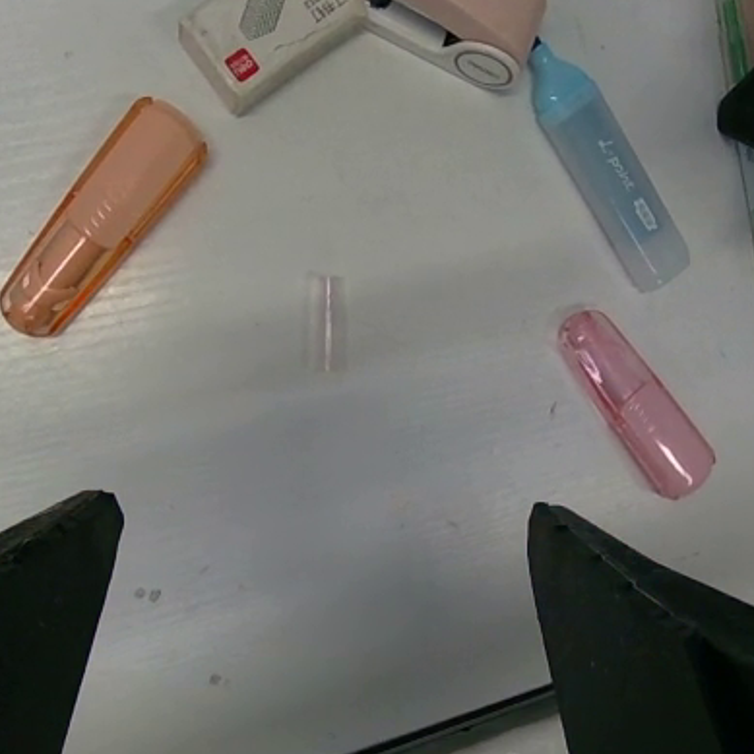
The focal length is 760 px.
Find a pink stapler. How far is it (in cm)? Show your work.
Location: (468, 16)
Endpoints: (367, 24), (539, 24)
Size in the image = 539 − 367 = 172 px
Actual size ≈ 5.7 cm
Distance from the camera = focal length × actual size / size in the image = 760 × 5.7 / 172 = 25.2 cm
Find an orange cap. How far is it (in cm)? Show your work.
Location: (152, 154)
Endpoints: (21, 333), (183, 115)
Size in the image = √((183 − 21)² + (333 − 115)²) = 272 px
Actual size ≈ 8.5 cm
Distance from the camera = focal length × actual size / size in the image = 760 × 8.5 / 272 = 23.8 cm
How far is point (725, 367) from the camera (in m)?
0.308
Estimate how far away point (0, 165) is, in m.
0.239
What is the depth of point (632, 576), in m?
0.100
